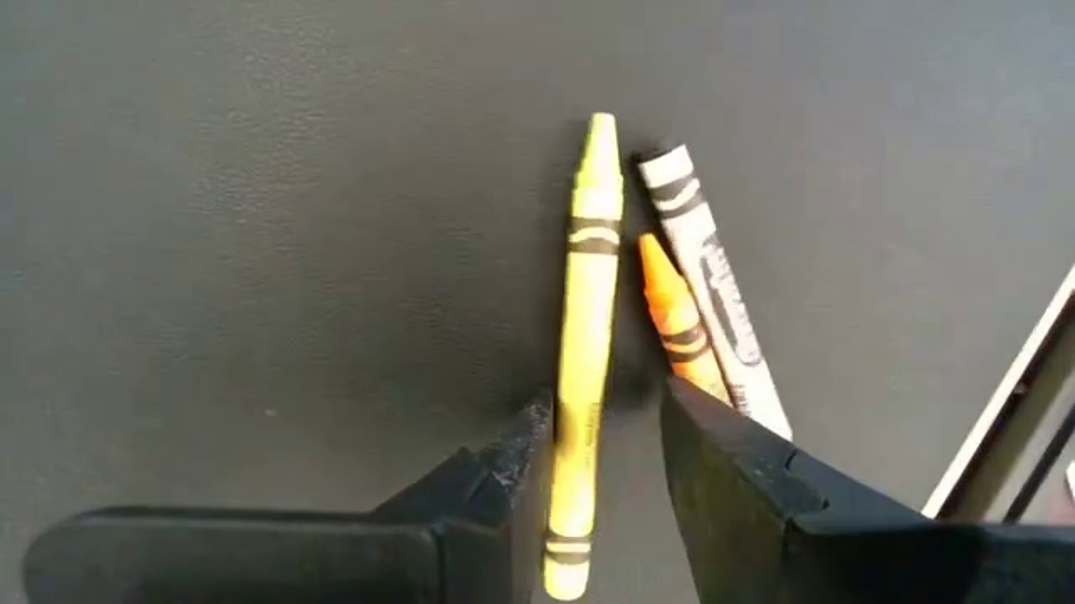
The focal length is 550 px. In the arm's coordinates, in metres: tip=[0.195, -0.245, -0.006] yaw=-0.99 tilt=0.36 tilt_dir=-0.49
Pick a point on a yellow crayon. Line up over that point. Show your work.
Yellow crayon: at (583, 319)
Going straight down, the gripper lands at: (592, 401)
Error right in the image ≈ -0.006 m
Error up in the image ≈ 0.018 m
Image right, in the arm's axes = (cos(yaw), sin(yaw)) = (cos(-0.99), sin(-0.99)) = (0.549, -0.836)
Image up, in the arm's axes = (-sin(yaw), cos(yaw)) = (0.836, 0.549)
Move = error right × image right + error up × image up = -0.006 × (0.549, -0.836) + 0.018 × (0.836, 0.549) = (0.012, 0.015) m
New position = tip + move = (0.195, -0.245) + (0.012, 0.015) = (0.207, -0.230) m
Length of the move = √(0.012² + 0.015²) = 0.019 m
Lined up already (within 0.02 m)? 0.019 < 0.02, so yes
